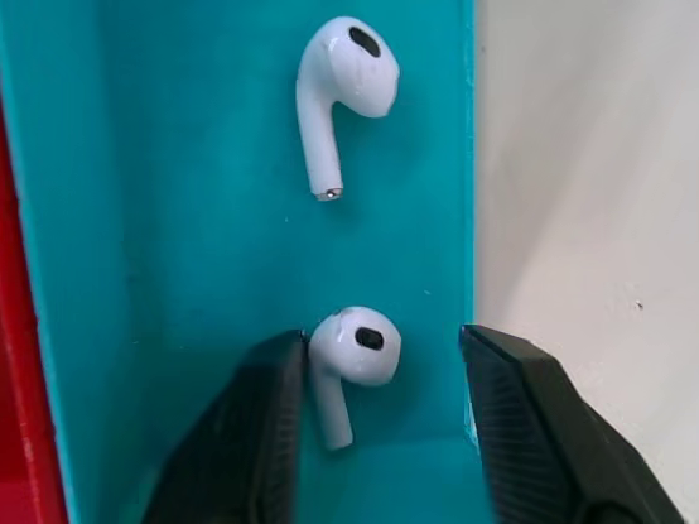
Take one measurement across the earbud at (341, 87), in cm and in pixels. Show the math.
Real span ≈ 2.9 cm
Endpoints: (304, 155), (374, 30)
Span in the image = √((374 - 304)² + (155 - 30)²) = 143 px
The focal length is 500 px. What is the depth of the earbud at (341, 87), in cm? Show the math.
Distance = focal length · real span / span in the image = 500 · 2.9 / 143 = 10.1 cm
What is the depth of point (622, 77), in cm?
13.1
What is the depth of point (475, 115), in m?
0.123
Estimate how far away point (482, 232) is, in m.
0.130
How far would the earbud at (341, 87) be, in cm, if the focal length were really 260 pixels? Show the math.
Distance = focal length · real span / span in the image = 260 · 2.9 / 143 = 5.3 cm
